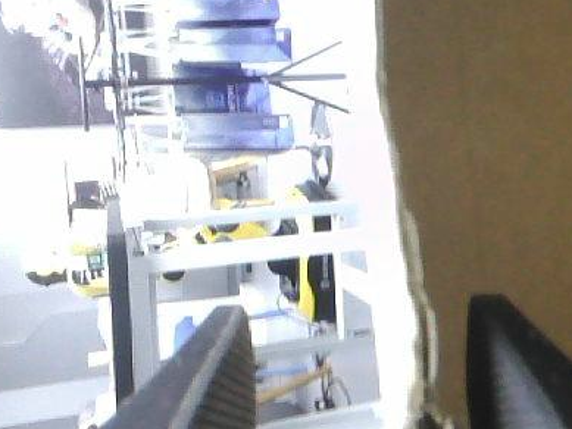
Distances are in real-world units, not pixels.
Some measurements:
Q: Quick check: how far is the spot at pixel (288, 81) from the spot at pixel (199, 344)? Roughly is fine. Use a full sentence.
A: The actual distance between the spot at pixel (288, 81) and the spot at pixel (199, 344) is close to 214 cm.
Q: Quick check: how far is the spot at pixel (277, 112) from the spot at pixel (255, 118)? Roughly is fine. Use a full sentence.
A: The actual distance between the spot at pixel (277, 112) and the spot at pixel (255, 118) is close to 9 cm.
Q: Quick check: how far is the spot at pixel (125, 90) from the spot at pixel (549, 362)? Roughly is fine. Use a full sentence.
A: The actual distance between the spot at pixel (125, 90) and the spot at pixel (549, 362) is close to 208 cm.
